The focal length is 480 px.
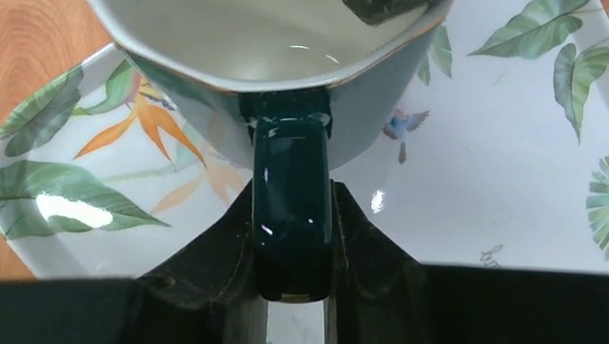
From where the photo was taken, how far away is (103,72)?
8.23 inches

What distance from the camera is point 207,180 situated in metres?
0.230

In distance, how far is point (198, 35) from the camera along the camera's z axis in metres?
0.140

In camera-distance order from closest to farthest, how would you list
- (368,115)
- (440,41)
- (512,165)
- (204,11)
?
(368,115) → (204,11) → (440,41) → (512,165)

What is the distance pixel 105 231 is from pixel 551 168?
243mm

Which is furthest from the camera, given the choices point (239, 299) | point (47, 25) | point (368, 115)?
point (47, 25)

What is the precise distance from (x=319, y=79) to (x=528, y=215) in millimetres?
233

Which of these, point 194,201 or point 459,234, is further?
point 459,234

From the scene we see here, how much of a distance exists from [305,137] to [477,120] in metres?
0.192

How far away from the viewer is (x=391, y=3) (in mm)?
89

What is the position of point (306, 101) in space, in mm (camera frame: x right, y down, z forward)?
(0, -14, 94)

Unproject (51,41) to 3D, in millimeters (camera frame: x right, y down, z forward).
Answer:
(-112, -58, 207)

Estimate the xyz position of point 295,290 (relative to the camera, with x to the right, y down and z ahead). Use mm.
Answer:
(-2, 23, 97)

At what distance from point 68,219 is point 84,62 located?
7.2cm

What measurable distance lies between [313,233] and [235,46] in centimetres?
8.4

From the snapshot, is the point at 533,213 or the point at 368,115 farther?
the point at 533,213

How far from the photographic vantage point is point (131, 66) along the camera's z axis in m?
0.214

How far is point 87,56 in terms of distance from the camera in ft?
0.651

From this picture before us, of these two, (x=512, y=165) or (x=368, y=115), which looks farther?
(x=512, y=165)

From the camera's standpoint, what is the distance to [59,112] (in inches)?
8.23

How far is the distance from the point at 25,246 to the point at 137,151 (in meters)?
0.061

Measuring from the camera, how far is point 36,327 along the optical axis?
33 mm

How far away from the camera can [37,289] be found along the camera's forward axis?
0.035 meters
